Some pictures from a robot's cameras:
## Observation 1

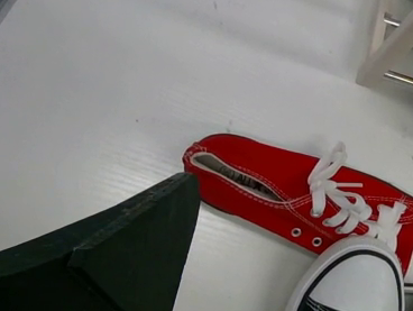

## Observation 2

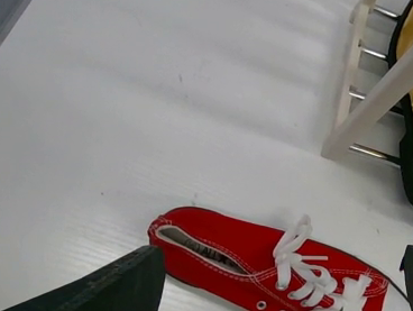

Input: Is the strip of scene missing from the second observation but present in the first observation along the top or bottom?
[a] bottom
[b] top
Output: a
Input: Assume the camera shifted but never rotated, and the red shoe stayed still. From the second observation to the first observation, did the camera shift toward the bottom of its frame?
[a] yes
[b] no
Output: a
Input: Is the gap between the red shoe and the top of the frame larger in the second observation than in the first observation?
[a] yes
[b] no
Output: a
